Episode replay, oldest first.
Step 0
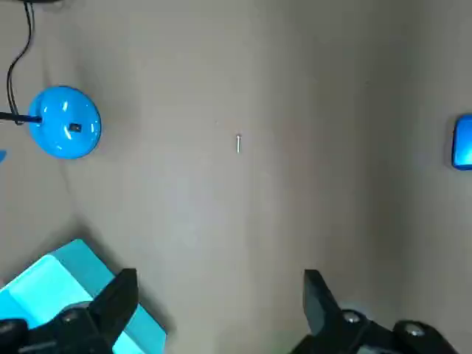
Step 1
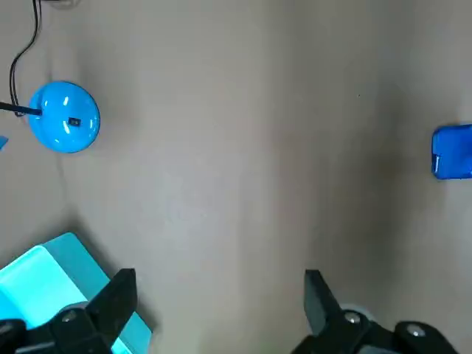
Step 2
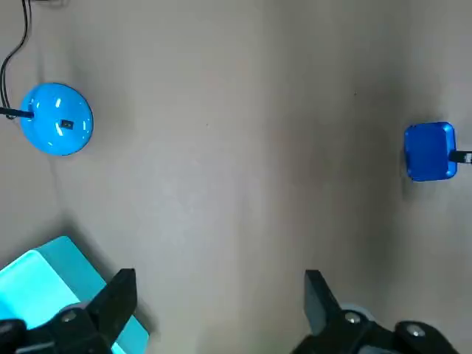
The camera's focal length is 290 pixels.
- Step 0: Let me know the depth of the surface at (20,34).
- Approx. 0.536 metres.
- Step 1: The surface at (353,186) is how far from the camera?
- Approx. 0.603 metres.
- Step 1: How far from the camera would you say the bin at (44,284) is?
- Approx. 0.634 metres.
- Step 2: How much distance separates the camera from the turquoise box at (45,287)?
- Approx. 0.628 metres.
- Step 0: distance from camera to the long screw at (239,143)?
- Approx. 0.572 metres.
